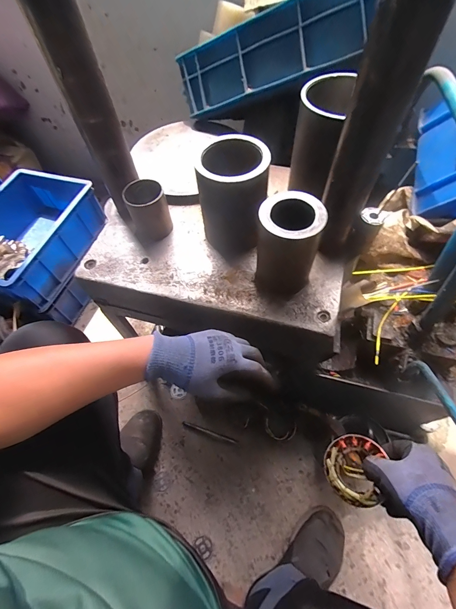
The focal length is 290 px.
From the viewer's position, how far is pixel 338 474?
414 mm

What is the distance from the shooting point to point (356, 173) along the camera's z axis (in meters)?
0.393

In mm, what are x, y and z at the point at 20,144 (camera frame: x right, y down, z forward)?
(-814, -625, 1154)

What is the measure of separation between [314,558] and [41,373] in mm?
635

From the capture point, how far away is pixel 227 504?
0.712 meters

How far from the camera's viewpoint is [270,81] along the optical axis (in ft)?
1.926

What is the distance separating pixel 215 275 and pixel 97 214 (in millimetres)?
597

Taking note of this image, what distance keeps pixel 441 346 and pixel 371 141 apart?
1.235 feet

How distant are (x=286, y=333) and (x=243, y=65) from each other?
53.8cm

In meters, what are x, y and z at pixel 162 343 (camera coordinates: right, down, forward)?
(-0.088, 0.052, 0.393)

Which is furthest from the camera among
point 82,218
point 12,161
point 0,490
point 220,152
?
point 12,161

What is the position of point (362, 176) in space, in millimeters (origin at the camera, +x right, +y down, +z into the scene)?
(181, -172, 396)

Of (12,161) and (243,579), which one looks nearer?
(243,579)

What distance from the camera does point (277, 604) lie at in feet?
1.692

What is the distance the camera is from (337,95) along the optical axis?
48.2 cm

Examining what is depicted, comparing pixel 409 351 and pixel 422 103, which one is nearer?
pixel 409 351

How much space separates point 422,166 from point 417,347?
1.374 ft

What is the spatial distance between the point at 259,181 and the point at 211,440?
647mm

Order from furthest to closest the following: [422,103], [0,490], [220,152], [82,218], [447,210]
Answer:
[82,218] > [422,103] > [447,210] > [220,152] > [0,490]

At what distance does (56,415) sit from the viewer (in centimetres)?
36.3

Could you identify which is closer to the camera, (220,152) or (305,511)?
(220,152)

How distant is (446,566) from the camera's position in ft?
0.909

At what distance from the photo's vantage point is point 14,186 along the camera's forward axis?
962 millimetres
